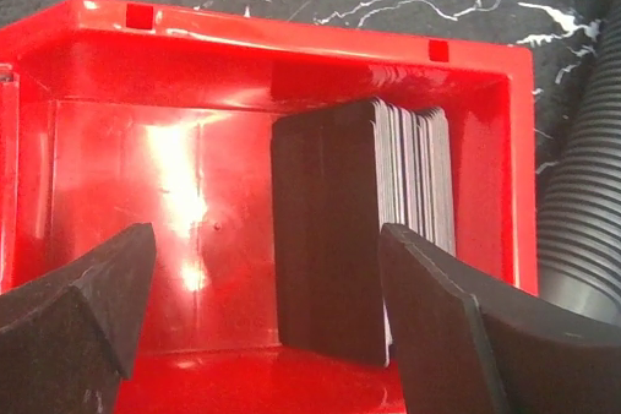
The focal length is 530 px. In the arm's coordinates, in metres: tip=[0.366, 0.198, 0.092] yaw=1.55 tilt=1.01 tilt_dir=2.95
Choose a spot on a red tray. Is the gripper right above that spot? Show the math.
Red tray: at (116, 141)
Going straight down, the gripper lands at: (218, 234)
Offset right in the picture ≈ -0.041 m
Offset up in the picture ≈ 0.037 m
Picture right, in the arm's axes = (cos(yaw), sin(yaw)) = (cos(1.55), sin(1.55)) = (0.021, 1.000)
Picture up, in the arm's axes = (-sin(yaw), cos(yaw)) = (-1.000, 0.021)
Move = offset right × picture right + offset up × picture up = -0.041 × (0.021, 1.000) + 0.037 × (-1.000, 0.021) = (-0.038, -0.040) m
Goal = tip + move = (0.366, 0.198) + (-0.038, -0.040) = (0.328, 0.158) m
Distance to move = √((-0.038)² + (-0.040)²) = 0.055 m
Lined up (within 0.02 m)? 0.055 ≥ 0.02, so no
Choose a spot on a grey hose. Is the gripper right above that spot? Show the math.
Grey hose: at (608, 190)
Going straight down, the gripper lands at: (218, 234)
Offset right in the picture ≈ 0.162 m
Offset up in the picture ≈ 0.018 m
Picture right, in the arm's axes = (cos(yaw), sin(yaw)) = (cos(1.55), sin(1.55)) = (0.021, 1.000)
Picture up, in the arm's axes = (-sin(yaw), cos(yaw)) = (-1.000, 0.021)
Move = offset right × picture right + offset up × picture up = 0.162 × (0.021, 1.000) + 0.018 × (-1.000, 0.021) = (-0.015, 0.162) m
Goal = tip + move = (0.366, 0.198) + (-0.015, 0.162) = (0.351, 0.360) m
Distance to move = √((-0.015)² + 0.162²) = 0.163 m
Lined up (within 0.02 m)? 0.163 ≥ 0.02, so no
